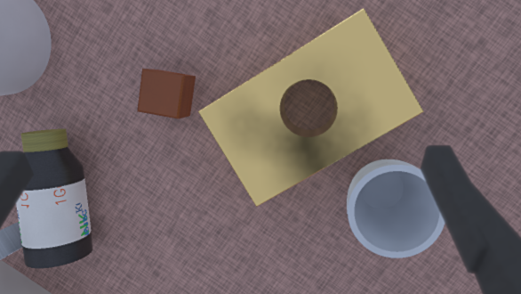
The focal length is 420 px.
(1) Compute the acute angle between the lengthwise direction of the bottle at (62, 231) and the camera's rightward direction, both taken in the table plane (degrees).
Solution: Approximately 86 deg.
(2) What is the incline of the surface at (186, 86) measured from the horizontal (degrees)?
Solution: Approximately 88 deg.
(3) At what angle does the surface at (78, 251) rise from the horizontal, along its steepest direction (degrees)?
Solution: Approximately 67 deg.
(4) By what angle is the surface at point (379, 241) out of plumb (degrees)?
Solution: Approximately 3 deg.
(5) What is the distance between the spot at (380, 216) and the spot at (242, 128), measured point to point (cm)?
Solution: Approximately 12 cm.
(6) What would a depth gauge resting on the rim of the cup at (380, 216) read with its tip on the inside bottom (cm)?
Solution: Approximately 6 cm.
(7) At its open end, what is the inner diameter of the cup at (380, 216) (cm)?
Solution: Approximately 5 cm.
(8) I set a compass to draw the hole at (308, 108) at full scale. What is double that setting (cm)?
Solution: Approximately 4 cm.
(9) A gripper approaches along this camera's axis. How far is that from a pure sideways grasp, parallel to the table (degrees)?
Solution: Approximately 79 deg.
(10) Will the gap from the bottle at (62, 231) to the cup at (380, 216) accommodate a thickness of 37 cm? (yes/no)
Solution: No.
